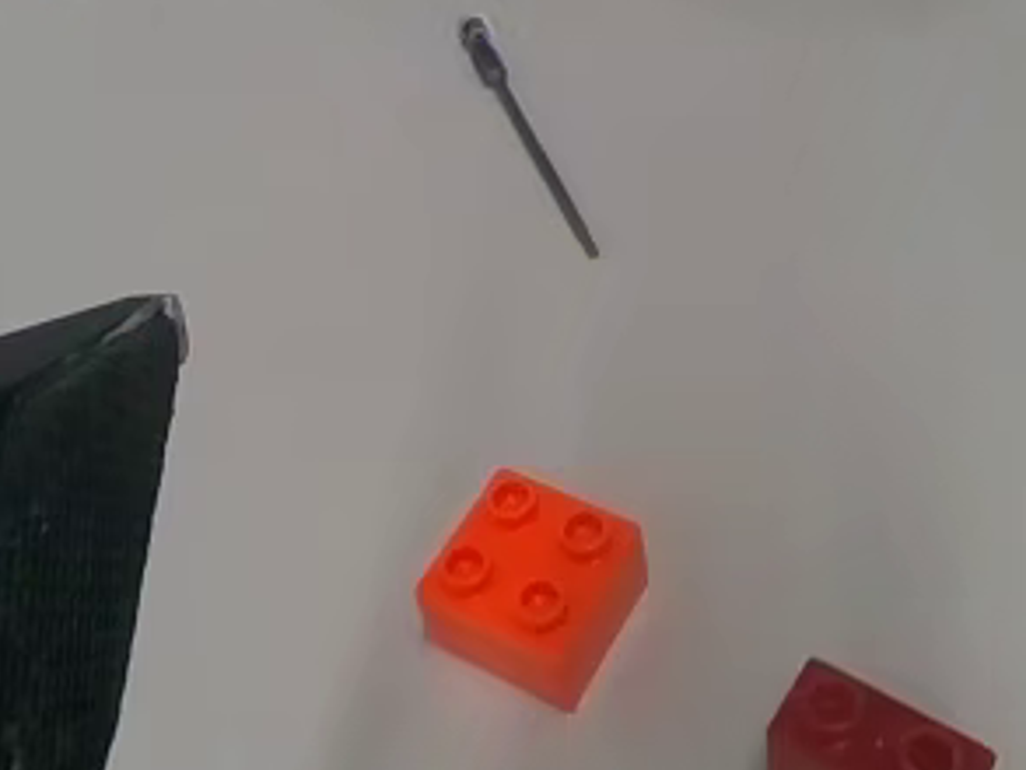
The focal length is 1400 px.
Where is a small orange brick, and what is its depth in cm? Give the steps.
Location: (530, 589)
Opposite edges: (487, 670), (577, 500)
Apparent size = √((577 − 487)² + (670 − 500)²) = 192 px
Real size ≈ 3.4 cm
Distance = focal length × real size ÷ apparent size = 1400 × 3.4 ÷ 192 = 24.8 cm
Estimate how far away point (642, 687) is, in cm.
24.8
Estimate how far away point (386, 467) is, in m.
0.288
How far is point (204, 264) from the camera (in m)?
0.338
